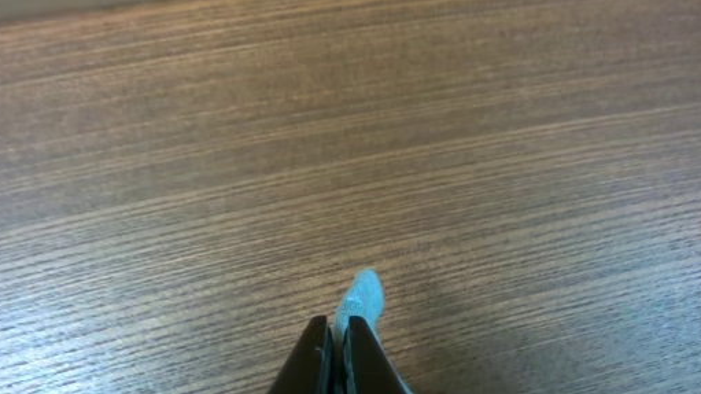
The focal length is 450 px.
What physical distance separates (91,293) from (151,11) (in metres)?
0.129

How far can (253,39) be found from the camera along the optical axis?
0.662ft

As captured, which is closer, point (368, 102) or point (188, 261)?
point (188, 261)

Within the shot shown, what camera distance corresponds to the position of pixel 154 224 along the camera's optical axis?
0.571ft

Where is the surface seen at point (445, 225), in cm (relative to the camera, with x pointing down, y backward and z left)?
(1.1, -18.1, -3.8)

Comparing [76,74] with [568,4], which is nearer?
[76,74]

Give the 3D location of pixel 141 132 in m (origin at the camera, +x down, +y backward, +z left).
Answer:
(-0.027, -0.185, 0.088)

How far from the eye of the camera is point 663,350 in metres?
0.172

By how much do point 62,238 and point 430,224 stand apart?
5.68 inches

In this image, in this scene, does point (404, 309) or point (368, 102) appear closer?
point (404, 309)

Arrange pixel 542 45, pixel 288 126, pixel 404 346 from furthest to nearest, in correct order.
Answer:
pixel 542 45
pixel 288 126
pixel 404 346

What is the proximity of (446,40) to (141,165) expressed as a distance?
0.482 feet

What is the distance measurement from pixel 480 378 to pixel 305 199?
0.094 metres

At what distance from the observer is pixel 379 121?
0.193 metres

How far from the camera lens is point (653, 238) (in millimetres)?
186

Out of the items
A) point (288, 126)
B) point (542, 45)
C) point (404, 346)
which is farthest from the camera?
point (542, 45)

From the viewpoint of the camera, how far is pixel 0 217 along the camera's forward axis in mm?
171

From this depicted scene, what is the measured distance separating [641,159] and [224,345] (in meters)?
0.190

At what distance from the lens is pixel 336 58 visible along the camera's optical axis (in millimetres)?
202

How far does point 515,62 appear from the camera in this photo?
0.207 metres

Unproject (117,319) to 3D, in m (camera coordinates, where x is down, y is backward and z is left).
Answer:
(0.045, -0.163, 0.086)

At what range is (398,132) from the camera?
0.192m

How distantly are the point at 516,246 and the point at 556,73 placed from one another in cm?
8.7
